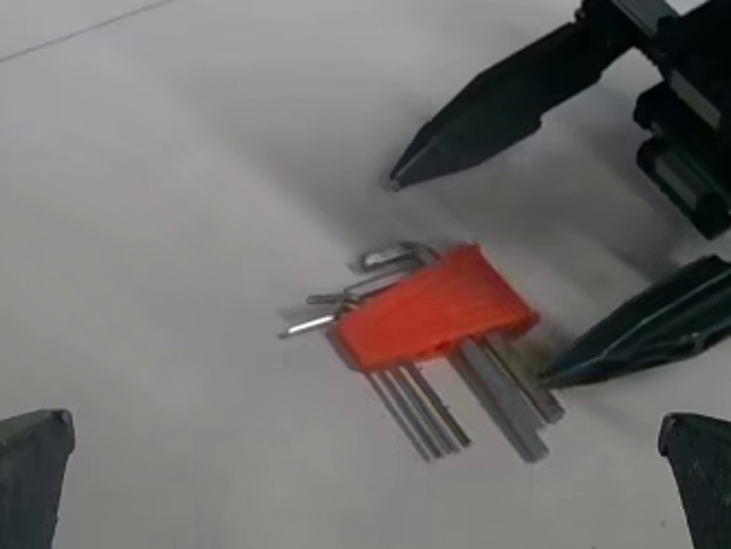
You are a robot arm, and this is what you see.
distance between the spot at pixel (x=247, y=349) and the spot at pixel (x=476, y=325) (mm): 60
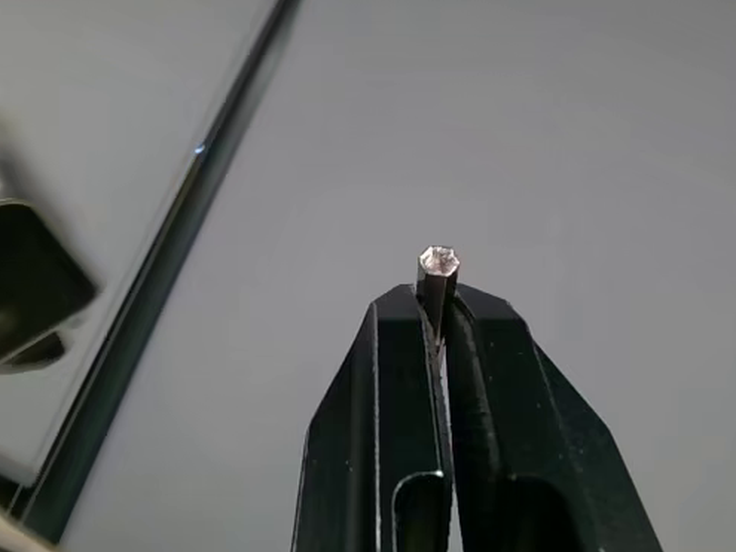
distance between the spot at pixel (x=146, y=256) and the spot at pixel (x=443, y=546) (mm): 813
